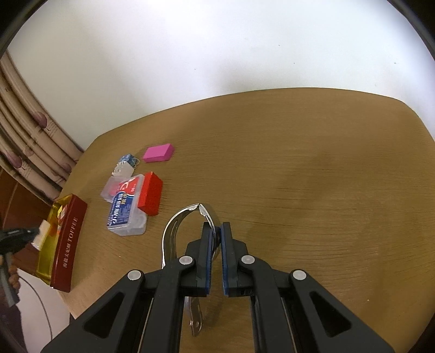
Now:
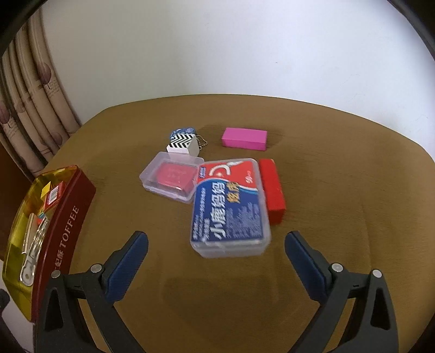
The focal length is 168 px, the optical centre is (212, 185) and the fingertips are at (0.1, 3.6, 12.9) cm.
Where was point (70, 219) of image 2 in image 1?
[72, 225]
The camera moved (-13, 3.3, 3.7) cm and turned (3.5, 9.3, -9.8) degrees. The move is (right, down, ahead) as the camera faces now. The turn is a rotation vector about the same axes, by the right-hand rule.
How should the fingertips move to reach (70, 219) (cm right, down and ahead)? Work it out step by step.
In image 1: (72, 225)
Lens distortion: too large to triangulate
Estimated depth ≈ 18.3 cm
Right of the camera ≈ -21.6 cm
Down from the camera ≈ 5.2 cm
From the fingertips = (right, down, depth) - fingertips = (-21.6, 5.2, 18.3) - (0.1, 3.6, 12.9) = (-21.7, 1.6, 5.4) cm
Between the fingers? no
